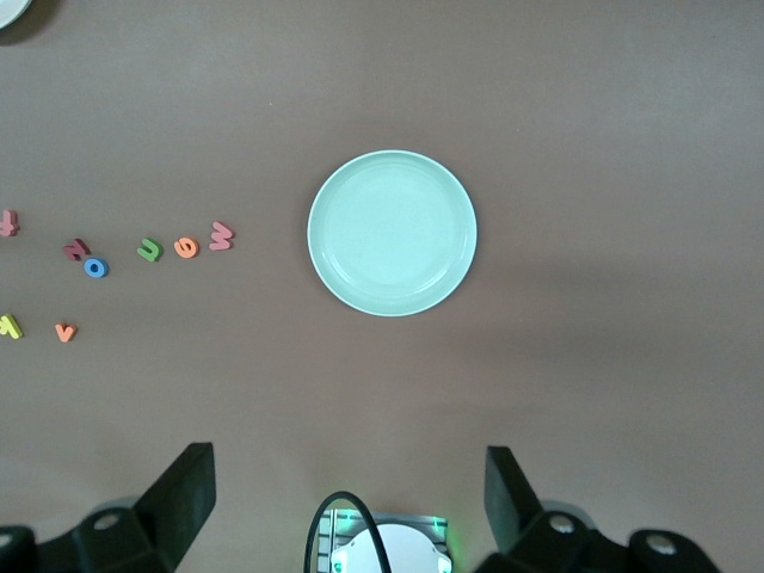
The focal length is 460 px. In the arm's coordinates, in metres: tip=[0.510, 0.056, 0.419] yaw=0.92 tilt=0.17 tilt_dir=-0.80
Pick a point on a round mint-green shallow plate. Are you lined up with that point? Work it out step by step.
Round mint-green shallow plate: pixel (390, 221)
Where the gripper would land: (381, 240)
Gap right in the picture ≈ 0.011 m
Gap up in the picture ≈ 0.023 m
Picture right, in the arm's axes = (cos(yaw), sin(yaw)) = (cos(0.92), sin(0.92)) = (0.606, 0.796)
Picture up, in the arm's axes = (-sin(yaw), cos(yaw)) = (-0.796, 0.606)
Move = gap right * picture right + gap up * picture up = 0.011 * (0.606, 0.796) + 0.023 * (-0.796, 0.606) = (-0.012, 0.023) m
New position = tip + move = (0.510, 0.056) + (-0.012, 0.023) = (0.498, 0.079) m
Length of the move = sqrt((-0.012)^2 + 0.023^2) = 0.026 m
Lined up (within 0.02 m)? 0.026 >= 0.02, so no
